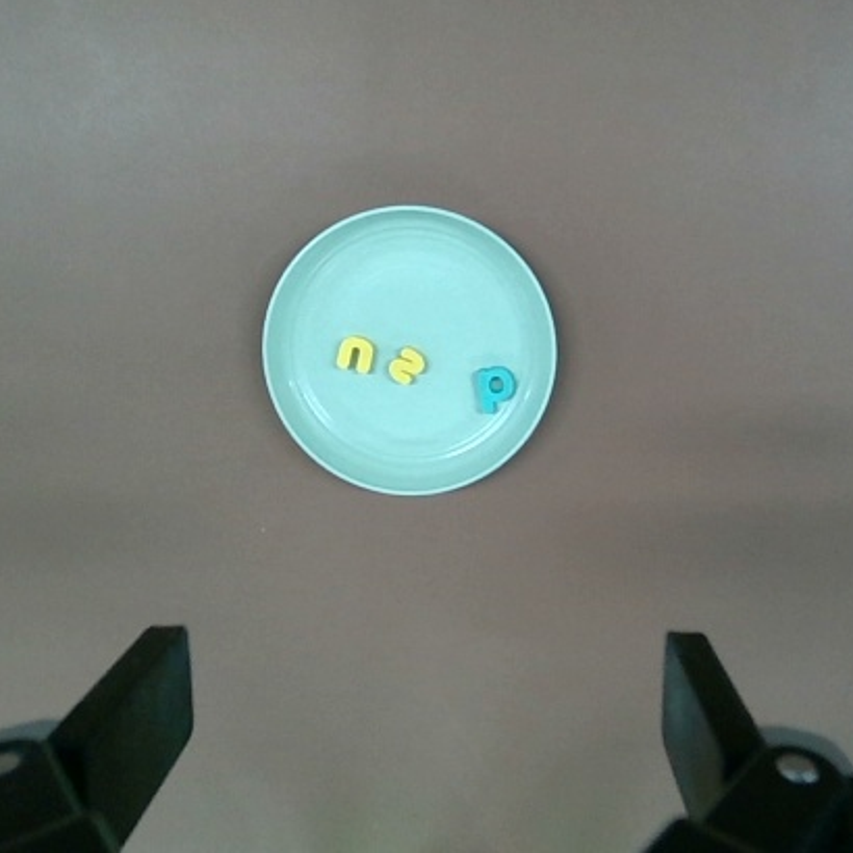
the blue plate width (millimeters) = 199
the blue plate z distance from camera (millimeters) = 563
